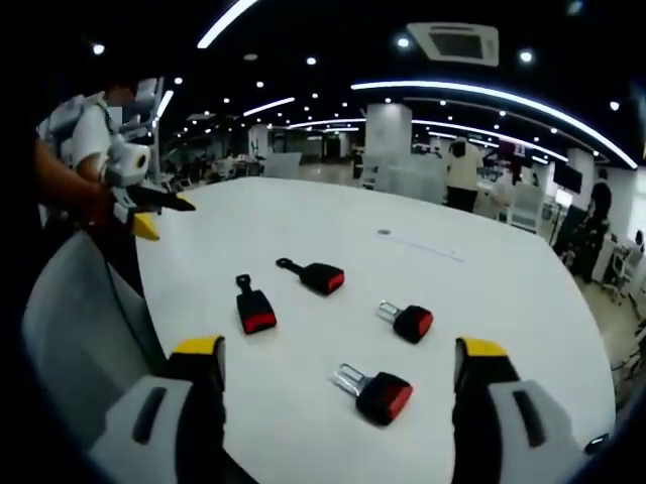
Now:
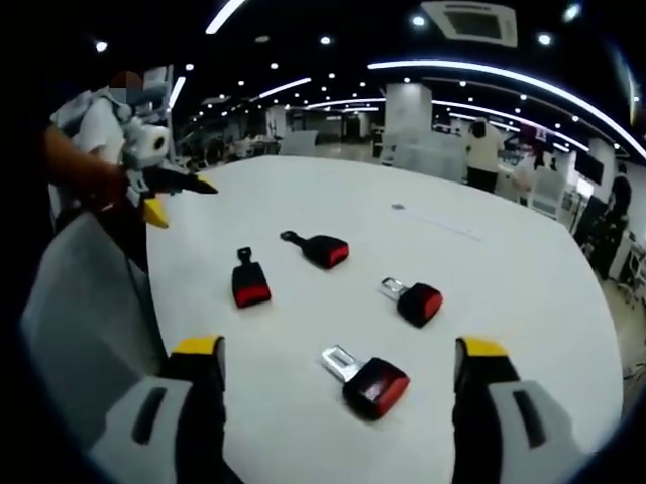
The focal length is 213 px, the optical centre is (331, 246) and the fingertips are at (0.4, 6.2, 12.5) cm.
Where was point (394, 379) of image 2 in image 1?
[400, 388]
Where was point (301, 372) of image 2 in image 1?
[313, 390]
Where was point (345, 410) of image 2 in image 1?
[359, 419]
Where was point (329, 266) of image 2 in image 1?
[327, 292]
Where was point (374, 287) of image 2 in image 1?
[371, 311]
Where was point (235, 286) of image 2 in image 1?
[242, 314]
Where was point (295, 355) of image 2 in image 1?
[306, 375]
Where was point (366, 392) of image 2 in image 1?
[377, 401]
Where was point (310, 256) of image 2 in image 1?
[308, 283]
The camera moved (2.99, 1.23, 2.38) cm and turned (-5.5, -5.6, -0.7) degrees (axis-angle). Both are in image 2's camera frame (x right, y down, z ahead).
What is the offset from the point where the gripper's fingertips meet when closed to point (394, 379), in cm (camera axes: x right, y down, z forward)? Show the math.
Same point in image 1: (400, 388)
Lens distortion: too large to triangulate
Depth ≈ 15.1 cm
Right of the camera ≈ 5.4 cm
Down from the camera ≈ 11.4 cm
From the fingertips = (right, down, depth) - fingertips = (5.4, 11.4, 15.1) - (0.4, 6.2, 12.5) = (5.0, 5.2, 2.6) cm
Between the fingers? no
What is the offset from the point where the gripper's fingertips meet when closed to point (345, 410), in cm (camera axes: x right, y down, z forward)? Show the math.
Same point in image 1: (359, 419)
Lens distortion: too large to triangulate
Depth ≈ 14.9 cm
Right of the camera ≈ 1.3 cm
Down from the camera ≈ 14.8 cm
From the fingertips = (right, down, depth) - fingertips = (1.3, 14.8, 14.9) - (0.4, 6.2, 12.5) = (0.9, 8.6, 2.4) cm
Between the fingers? no
